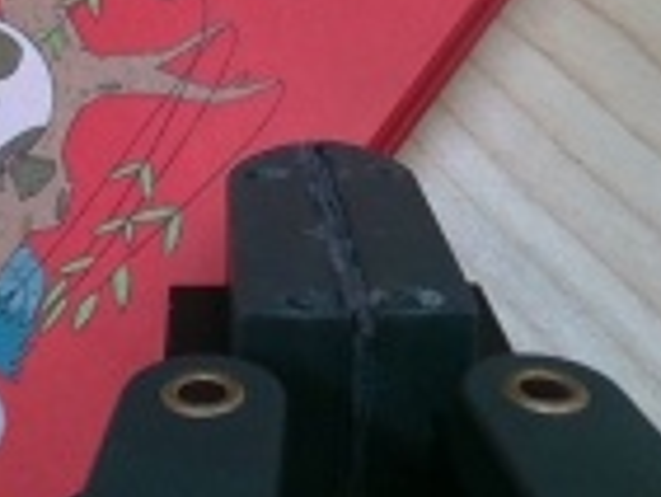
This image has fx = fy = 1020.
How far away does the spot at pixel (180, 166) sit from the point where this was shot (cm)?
Around 10.3 centimetres.
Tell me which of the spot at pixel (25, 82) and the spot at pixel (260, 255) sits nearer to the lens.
The spot at pixel (260, 255).
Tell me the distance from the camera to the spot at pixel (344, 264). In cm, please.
Around 7.8 centimetres.
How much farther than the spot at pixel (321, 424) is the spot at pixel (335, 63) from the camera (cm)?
Around 3.8 centimetres.
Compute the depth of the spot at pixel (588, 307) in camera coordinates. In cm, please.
Around 11.7 centimetres.
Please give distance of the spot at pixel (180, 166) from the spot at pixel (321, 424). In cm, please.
Around 3.8 centimetres.
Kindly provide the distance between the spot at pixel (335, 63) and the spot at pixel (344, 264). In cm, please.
Around 4.1 centimetres.
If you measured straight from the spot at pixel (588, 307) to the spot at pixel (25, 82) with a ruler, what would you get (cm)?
Around 6.8 centimetres.
